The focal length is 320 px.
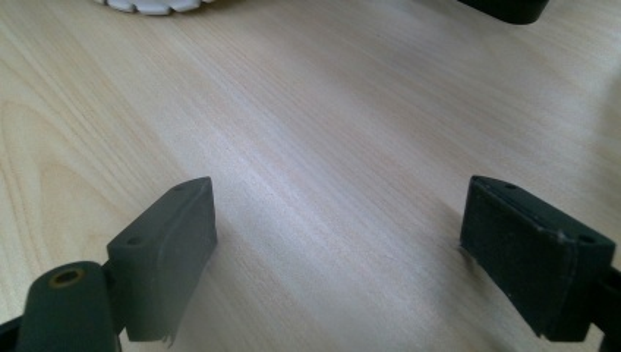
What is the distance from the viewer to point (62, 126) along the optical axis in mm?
127

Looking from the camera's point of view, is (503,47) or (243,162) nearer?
(243,162)

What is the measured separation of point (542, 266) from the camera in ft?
0.20

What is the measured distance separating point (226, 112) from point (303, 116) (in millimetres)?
32

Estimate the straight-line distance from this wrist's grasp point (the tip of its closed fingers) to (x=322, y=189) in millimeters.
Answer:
5

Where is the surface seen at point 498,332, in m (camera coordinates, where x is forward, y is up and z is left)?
(0.089, -0.044, -0.053)

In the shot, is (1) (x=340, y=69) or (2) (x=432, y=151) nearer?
(2) (x=432, y=151)

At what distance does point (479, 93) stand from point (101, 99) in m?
0.16

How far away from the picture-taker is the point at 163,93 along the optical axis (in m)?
0.14

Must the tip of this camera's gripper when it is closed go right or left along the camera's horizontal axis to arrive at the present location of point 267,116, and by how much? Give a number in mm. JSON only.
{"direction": "left", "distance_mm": 26}

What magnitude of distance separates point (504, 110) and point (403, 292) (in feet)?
0.28

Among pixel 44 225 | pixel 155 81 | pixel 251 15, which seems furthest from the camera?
pixel 251 15

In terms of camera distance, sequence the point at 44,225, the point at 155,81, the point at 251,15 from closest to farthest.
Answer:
the point at 44,225 < the point at 155,81 < the point at 251,15

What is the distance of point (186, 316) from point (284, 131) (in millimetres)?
71

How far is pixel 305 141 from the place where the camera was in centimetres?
12.2

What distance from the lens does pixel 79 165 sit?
0.12m

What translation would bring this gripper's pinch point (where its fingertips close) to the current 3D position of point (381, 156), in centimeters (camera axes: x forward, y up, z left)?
(0.6, 1.4, -1.8)

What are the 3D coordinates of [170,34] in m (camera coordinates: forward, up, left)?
(0.153, 0.068, 0.067)

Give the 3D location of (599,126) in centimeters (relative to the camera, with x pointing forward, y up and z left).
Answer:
(12.3, 1.9, -11.2)

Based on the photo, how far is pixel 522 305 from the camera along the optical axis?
0.07 m

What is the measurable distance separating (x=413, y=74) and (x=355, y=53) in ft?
0.09

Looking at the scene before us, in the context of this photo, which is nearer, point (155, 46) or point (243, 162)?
point (243, 162)

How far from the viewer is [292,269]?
0.10m

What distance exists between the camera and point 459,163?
11.6 cm

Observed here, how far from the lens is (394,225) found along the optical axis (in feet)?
0.34

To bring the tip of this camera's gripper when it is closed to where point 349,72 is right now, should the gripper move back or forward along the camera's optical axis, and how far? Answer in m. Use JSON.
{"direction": "forward", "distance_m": 0.026}

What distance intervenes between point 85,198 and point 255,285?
0.07 meters
